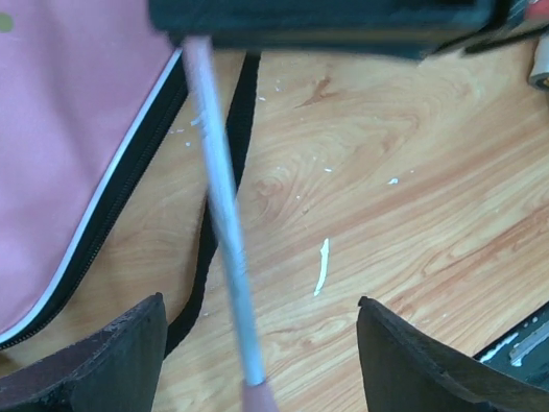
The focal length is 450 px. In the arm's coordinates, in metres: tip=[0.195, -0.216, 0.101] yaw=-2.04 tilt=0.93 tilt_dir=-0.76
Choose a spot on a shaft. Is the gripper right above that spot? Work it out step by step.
Shaft: at (225, 209)
Spot straight below the gripper: (198, 285)
Offset right in the image ~ -0.015 m (measured in the arm's xy plane; from this camera angle, the point appears right of the landing spot)
Offset up in the image ~ 0.032 m
Image right, in the arm's axes = (cos(yaw), sin(yaw)) = (cos(-2.04), sin(-2.04)) = (-0.452, -0.892)
Image up, in the arm's axes = (-sin(yaw), cos(yaw)) = (0.892, -0.452)
Move = offset right * image right + offset up * image up = -0.015 * (-0.452, -0.892) + 0.032 * (0.892, -0.452) = (0.035, -0.001) m
New position = tip + move = (0.195, -0.216) + (0.035, -0.001) = (0.230, -0.217) m
Distance to move = sqrt(0.035**2 + (-0.001)**2) = 0.035 m
Lined up (within 0.02 m)? 0.035 >= 0.02, so no
